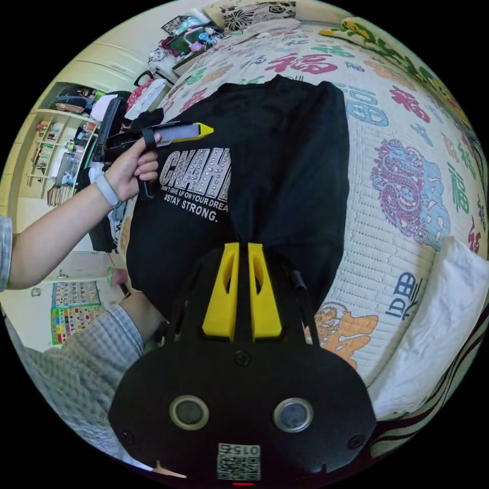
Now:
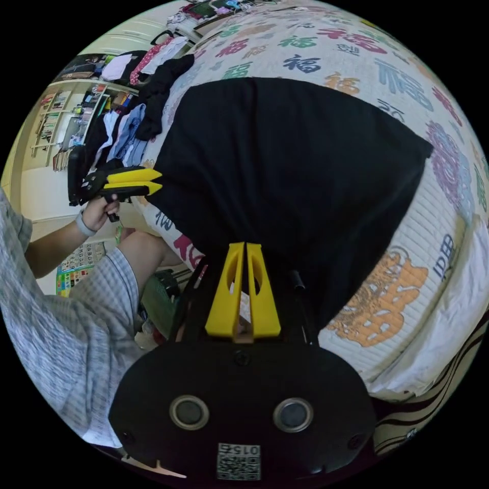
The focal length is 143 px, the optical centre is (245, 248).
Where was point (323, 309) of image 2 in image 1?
hidden
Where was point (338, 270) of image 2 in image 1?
hidden
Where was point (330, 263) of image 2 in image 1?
hidden
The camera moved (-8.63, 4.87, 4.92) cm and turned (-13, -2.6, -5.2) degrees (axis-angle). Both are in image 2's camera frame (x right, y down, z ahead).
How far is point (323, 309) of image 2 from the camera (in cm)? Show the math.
Same point in image 1: hidden, so can't triangulate
Depth ≈ 18.5 cm
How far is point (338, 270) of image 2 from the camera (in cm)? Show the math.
Same point in image 1: hidden, so can't triangulate
Depth ≈ 17.3 cm
